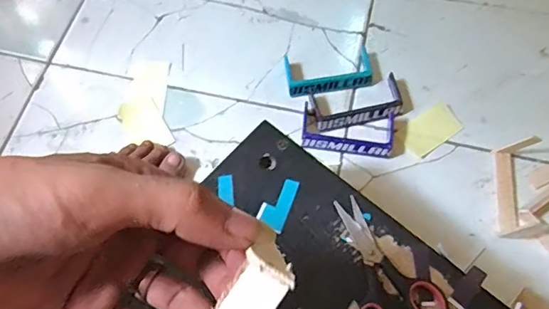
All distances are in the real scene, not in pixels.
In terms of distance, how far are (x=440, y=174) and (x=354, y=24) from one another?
23.5 centimetres

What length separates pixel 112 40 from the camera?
649mm

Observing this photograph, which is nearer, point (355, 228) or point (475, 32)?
point (355, 228)

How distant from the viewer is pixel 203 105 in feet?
1.97

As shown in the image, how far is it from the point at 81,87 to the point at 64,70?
3.8 centimetres

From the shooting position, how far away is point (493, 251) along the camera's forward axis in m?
0.51

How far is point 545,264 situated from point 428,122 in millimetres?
197

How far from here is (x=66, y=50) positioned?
65.0 cm

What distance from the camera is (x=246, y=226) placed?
0.621 feet

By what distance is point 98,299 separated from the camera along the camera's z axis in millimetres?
218

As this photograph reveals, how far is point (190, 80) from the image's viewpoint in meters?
0.62

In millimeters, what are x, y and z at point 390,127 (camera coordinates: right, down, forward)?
(138, -33, 576)

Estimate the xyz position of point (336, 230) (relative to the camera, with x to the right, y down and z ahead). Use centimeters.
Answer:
(5.1, 6.2, 39.4)

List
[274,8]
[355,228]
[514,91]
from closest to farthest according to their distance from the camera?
[355,228] → [514,91] → [274,8]

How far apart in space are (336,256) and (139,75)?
1.240 feet

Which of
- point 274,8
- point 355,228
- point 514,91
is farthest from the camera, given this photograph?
point 274,8

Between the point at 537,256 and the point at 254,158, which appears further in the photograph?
the point at 537,256

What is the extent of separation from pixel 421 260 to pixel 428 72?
306 mm

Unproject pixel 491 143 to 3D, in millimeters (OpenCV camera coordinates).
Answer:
(256, -13, 565)

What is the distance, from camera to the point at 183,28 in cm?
65.4

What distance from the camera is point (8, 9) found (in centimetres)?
66.9

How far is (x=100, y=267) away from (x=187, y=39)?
1.541 ft

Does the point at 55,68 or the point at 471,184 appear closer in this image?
the point at 471,184
